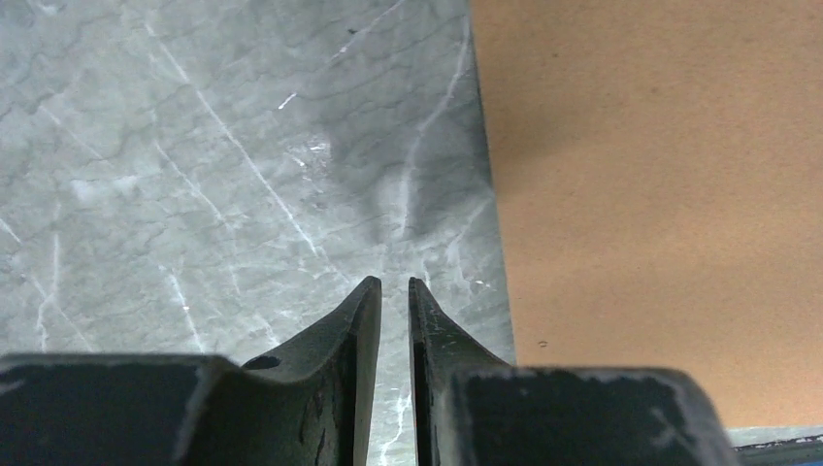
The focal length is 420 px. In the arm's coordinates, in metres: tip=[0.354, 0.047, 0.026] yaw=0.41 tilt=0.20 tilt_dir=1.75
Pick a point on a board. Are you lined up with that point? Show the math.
Board: pixel (660, 194)
Where the gripper would land: (392, 249)
Gap right in the image ≈ 0.098 m
Gap up in the image ≈ 0.024 m
Image right, in the arm's axes = (cos(yaw), sin(yaw)) = (cos(0.41), sin(0.41)) = (0.917, 0.399)
Image up, in the arm's axes = (-sin(yaw), cos(yaw)) = (-0.399, 0.917)
Move = gap right * image right + gap up * image up = 0.098 * (0.917, 0.399) + 0.024 * (-0.399, 0.917) = (0.080, 0.061) m
Goal = tip + move = (0.354, 0.047) + (0.080, 0.061) = (0.434, 0.108) m
Length of the move = sqrt(0.080^2 + 0.061^2) = 0.101 m
Lined up (within 0.02 m)? 0.101 >= 0.02, so no
